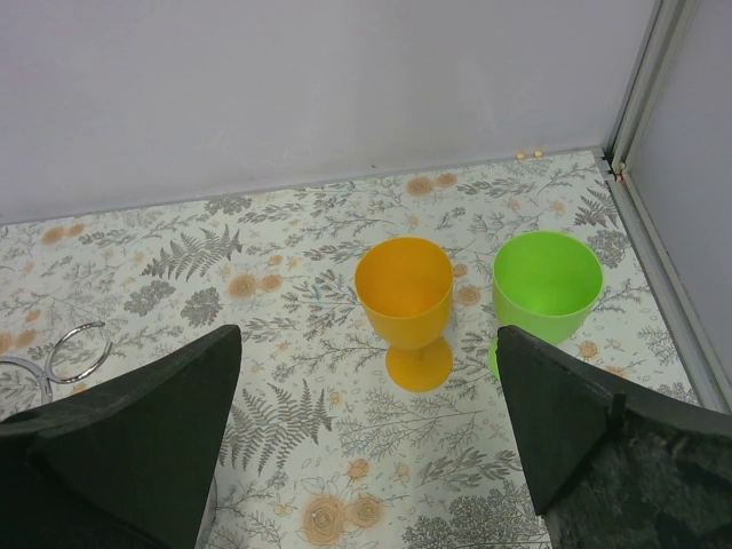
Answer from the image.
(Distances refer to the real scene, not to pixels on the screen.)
direct distance the spot at (252, 477)–the spot at (296, 287): 23.7 centimeters
the spot at (267, 180) depth: 71.9 centimeters
the spot at (567, 342) observed depth: 48.9 centimeters
the spot at (286, 367) range from camera: 53.0 centimeters
extra depth of the spot at (447, 332) over the spot at (344, 501): 8.5 centimeters
